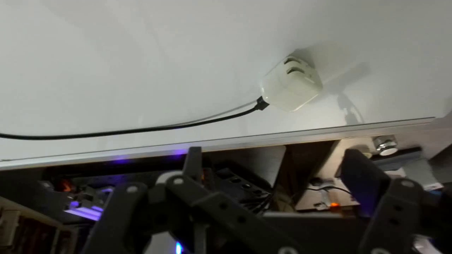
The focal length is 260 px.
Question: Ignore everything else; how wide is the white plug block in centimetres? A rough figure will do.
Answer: 5 centimetres

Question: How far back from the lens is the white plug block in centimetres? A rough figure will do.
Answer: 24 centimetres

